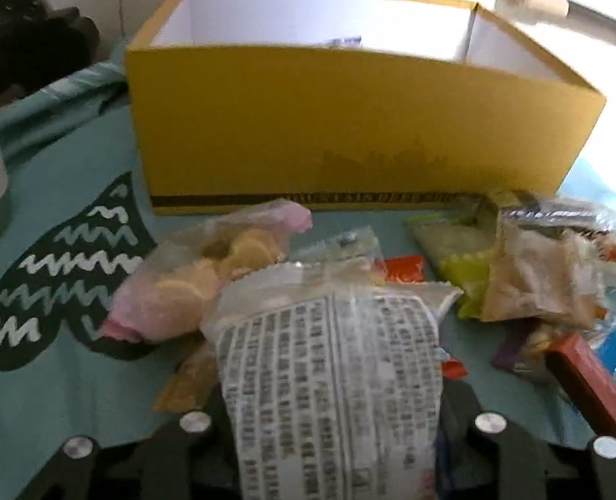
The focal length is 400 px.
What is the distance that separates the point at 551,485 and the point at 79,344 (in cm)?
22.5

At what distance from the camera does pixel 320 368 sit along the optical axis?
0.275 feet

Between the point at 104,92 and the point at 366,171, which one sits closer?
the point at 366,171

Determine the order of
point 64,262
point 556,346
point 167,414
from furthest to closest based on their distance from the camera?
point 64,262, point 167,414, point 556,346

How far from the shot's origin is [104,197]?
0.27 m

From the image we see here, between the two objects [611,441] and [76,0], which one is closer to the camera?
[611,441]

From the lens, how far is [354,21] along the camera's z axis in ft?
1.25

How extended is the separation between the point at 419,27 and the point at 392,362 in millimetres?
421

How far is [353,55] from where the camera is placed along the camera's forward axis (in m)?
0.20

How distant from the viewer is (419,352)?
0.288ft

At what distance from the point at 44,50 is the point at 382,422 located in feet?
1.43

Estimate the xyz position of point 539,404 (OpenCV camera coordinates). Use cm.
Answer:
(13.0, 8.9, 18.9)

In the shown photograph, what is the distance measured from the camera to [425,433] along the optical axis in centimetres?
7.6

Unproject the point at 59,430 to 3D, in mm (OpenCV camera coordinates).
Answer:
(-130, 92, 163)

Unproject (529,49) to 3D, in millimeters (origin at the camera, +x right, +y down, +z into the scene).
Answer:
(201, -187, 297)

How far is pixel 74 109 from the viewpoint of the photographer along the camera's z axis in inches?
12.64

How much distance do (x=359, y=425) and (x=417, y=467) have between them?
0.63 inches

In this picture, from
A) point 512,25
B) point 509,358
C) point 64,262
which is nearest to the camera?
point 509,358

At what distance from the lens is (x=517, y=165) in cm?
26.5

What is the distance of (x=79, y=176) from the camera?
287mm

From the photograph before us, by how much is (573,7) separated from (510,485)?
1.980 ft

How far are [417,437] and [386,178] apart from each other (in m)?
0.21

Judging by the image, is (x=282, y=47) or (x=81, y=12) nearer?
(x=282, y=47)
